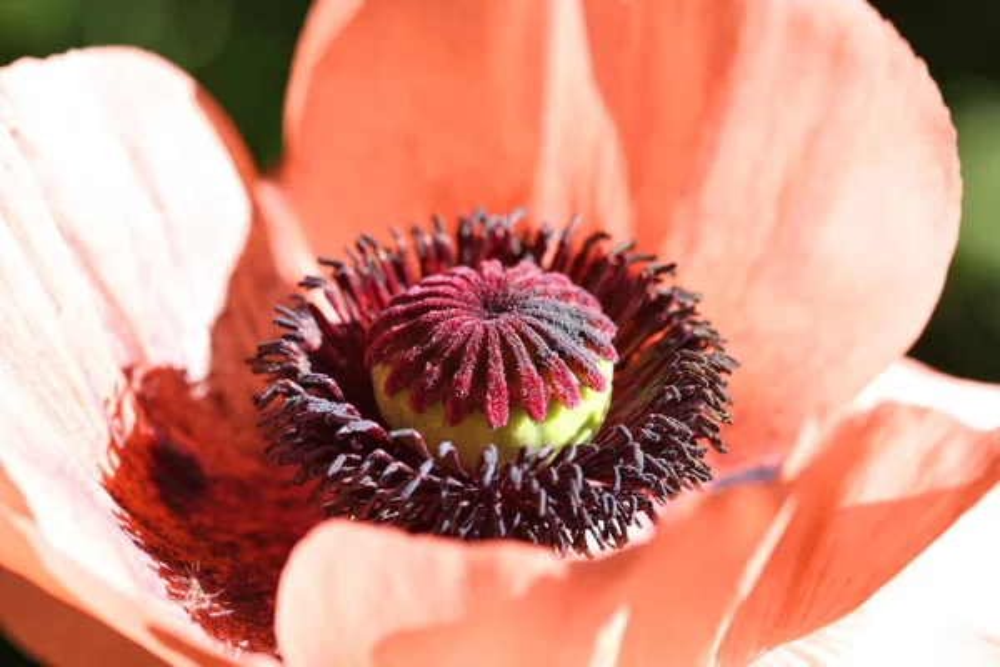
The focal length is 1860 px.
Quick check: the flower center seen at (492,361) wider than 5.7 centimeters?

No

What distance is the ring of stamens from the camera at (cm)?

Approx. 16.4 centimeters

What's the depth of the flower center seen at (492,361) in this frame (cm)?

Approx. 16.8 centimeters

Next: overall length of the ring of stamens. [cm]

Approx. 4.4 centimeters

